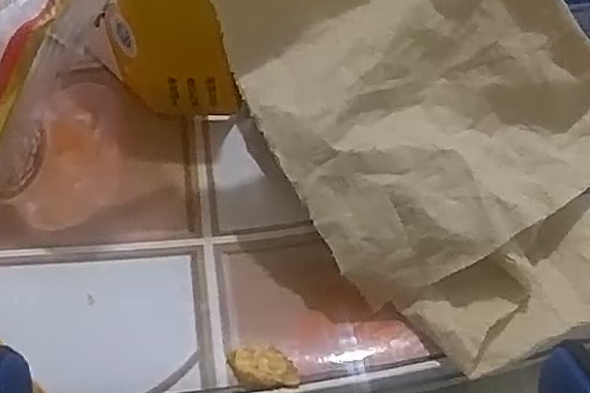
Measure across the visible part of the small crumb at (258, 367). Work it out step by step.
Physical size ≈ 1.7 cm
Endpoints: (231, 369), (297, 366)
Apparent size = sqrt((297 - 231)^2 + (369 - 366)^2) = 66 px
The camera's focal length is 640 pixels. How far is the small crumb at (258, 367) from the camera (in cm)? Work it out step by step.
Depth = focal length * physical size / apparent size = 640 * 1.7 / 66 = 16.5 cm
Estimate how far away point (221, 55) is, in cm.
20.7
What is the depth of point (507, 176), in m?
0.170
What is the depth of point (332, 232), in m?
0.164
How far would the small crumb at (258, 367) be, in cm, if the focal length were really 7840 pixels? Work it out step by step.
Depth = focal length * physical size / apparent size = 7840 * 1.7 / 66 = 201.9 cm
